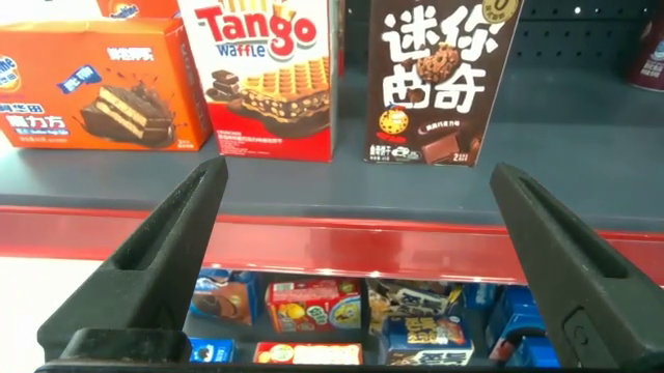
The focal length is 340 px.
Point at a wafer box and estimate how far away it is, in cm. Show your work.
Pixel: (264, 41)
Endpoints: (201, 80), (334, 80)
Span in the image = 334 - 201 = 133 px
True span: about 9.0 cm
Depth = focal length * true span / span in the image = 340 * 9.0 / 133 = 23.0 cm
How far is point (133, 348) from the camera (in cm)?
6.2
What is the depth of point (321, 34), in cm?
20.9
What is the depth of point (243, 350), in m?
0.52
